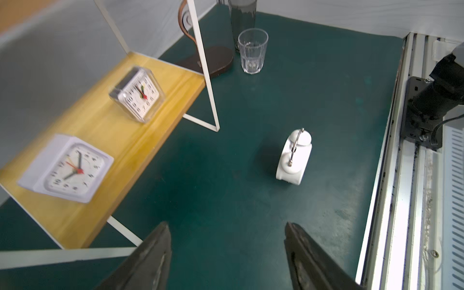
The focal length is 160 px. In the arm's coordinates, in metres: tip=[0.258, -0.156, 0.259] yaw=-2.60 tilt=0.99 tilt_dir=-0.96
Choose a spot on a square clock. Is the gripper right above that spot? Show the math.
Square clock: at (66, 171)
Going straight down, the gripper lands at: (242, 237)
Offset right in the picture ≈ -0.183 m
Offset up in the picture ≈ 0.056 m
Picture right, in the arm's axes = (cos(yaw), sin(yaw)) = (cos(-2.60), sin(-2.60)) = (-0.857, -0.516)
Picture up, in the arm's axes = (-sin(yaw), cos(yaw)) = (0.516, -0.857)
Move = offset right * picture right + offset up * picture up = -0.183 * (-0.857, -0.516) + 0.056 * (0.516, -0.857) = (0.186, 0.046) m
Target = tip + move = (0.258, -0.156) + (0.186, 0.046) = (0.444, -0.110) m
Distance to move = sqrt(0.186^2 + 0.046^2) = 0.192 m
Lined up (within 0.02 m)? 0.192 >= 0.02, so no
